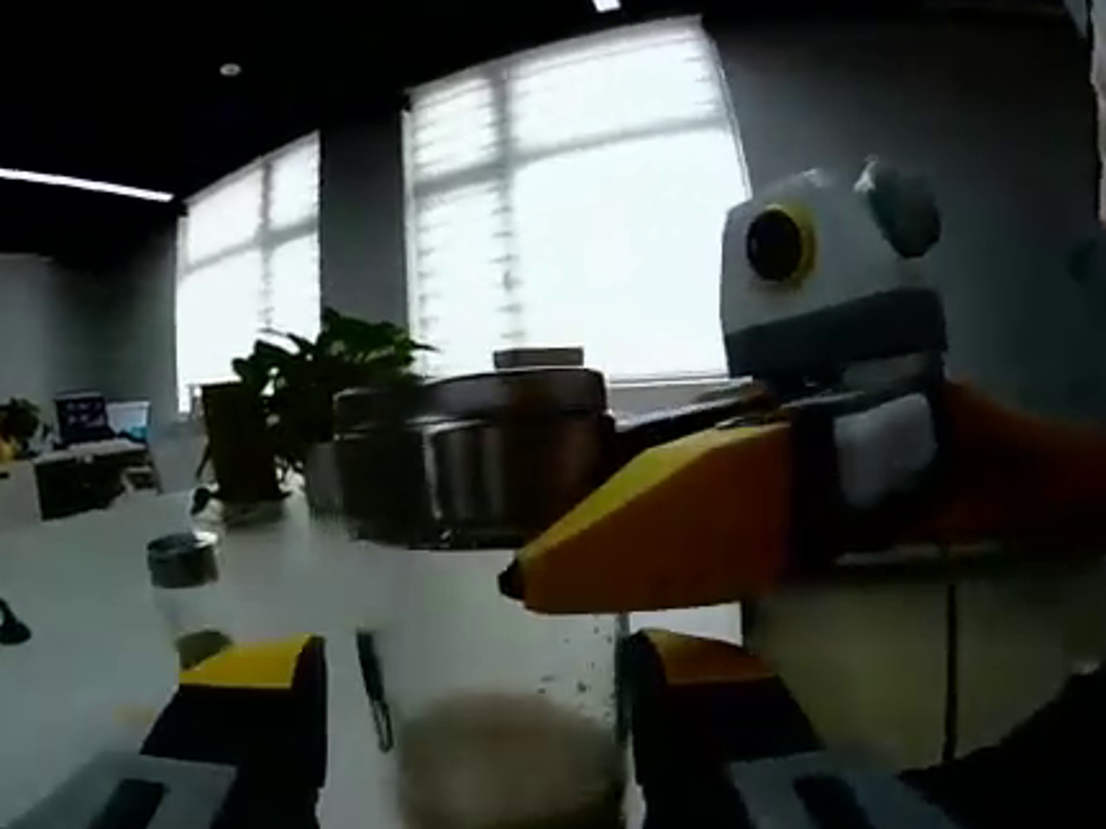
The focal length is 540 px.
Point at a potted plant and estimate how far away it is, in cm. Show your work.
Location: (298, 374)
Opposite edges: (273, 454), (358, 317)
Span in the image = sqrt((358 - 273)**2 + (454 - 317)**2) = 161 px
Actual span ~ 29.5 cm
Depth = focal length * actual span / span in the image = 540 * 29.5 / 161 = 98.9 cm
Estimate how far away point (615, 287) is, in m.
2.30
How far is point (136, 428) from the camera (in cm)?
298.4
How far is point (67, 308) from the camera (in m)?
3.88
